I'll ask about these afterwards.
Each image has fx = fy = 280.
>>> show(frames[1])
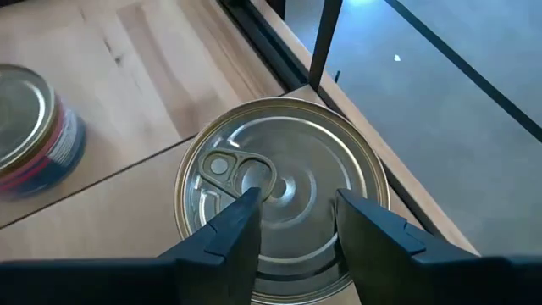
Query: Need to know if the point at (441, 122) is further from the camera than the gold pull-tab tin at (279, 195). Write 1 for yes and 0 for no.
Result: 1
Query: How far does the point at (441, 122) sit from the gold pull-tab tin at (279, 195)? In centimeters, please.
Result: about 108.5 centimetres
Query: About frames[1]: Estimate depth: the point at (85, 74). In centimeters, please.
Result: about 21.4 centimetres
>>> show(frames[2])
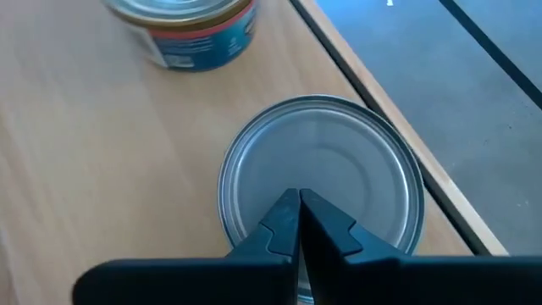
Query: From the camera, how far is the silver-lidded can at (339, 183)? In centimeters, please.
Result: about 12.9 centimetres
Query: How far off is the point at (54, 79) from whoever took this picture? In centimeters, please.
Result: about 15.8 centimetres
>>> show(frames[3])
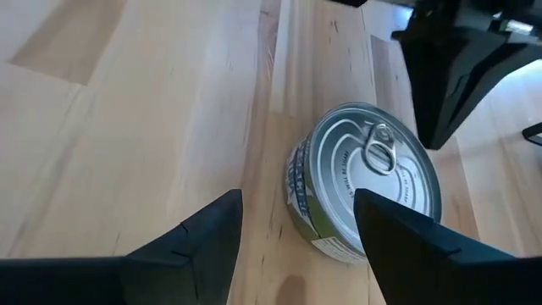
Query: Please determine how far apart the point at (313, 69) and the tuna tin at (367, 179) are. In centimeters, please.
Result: about 9.7 centimetres
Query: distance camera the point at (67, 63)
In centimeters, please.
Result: about 13.3 centimetres
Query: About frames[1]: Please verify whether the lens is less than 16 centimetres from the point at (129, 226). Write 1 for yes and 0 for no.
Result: 1
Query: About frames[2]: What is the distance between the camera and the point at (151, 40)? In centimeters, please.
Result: about 14.0 centimetres
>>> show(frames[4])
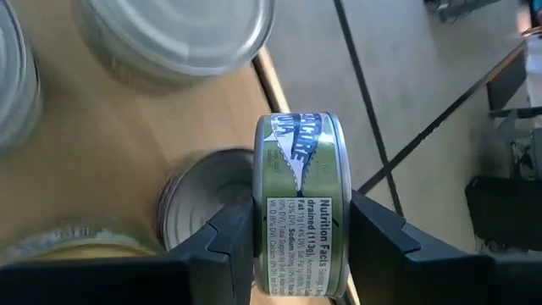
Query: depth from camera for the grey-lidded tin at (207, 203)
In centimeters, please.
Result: about 14.7 centimetres
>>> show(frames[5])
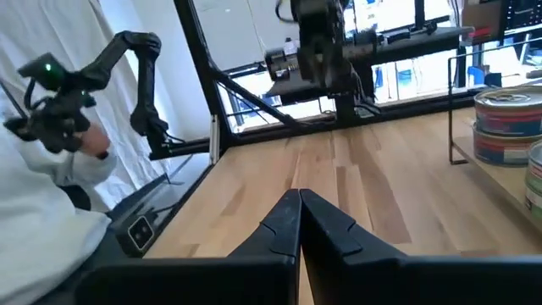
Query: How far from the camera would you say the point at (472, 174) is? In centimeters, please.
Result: about 42.0 centimetres
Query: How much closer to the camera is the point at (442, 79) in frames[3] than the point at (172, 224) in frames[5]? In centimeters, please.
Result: 33.8 centimetres
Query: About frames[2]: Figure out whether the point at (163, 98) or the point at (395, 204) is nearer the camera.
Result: the point at (395, 204)
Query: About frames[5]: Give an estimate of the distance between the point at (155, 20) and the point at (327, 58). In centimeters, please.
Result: about 275.4 centimetres
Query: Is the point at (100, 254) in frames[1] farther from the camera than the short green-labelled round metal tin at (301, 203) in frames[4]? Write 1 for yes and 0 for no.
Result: 1
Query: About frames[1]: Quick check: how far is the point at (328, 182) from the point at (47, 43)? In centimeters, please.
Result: about 25.6 centimetres
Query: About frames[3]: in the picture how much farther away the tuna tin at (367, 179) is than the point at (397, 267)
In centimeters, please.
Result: about 6.8 centimetres
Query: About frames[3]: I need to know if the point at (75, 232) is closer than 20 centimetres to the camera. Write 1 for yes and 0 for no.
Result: 1
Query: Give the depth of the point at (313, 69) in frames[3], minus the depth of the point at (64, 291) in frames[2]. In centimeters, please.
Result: 7.5 centimetres
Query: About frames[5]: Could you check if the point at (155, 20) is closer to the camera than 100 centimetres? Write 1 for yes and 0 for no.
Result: 0
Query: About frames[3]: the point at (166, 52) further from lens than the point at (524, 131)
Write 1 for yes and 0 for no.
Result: 0
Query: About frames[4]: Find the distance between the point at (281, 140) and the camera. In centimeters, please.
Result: about 9.7 centimetres
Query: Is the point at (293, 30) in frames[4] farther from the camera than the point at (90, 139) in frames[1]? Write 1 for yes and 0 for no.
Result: 1
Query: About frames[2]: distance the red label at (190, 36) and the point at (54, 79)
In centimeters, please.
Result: about 9.0 centimetres
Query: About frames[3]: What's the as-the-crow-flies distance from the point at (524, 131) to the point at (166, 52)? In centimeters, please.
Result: about 35.6 centimetres
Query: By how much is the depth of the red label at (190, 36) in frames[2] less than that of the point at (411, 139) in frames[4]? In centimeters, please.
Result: 195.4 centimetres
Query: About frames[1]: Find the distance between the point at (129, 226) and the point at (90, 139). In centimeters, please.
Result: about 10.2 centimetres
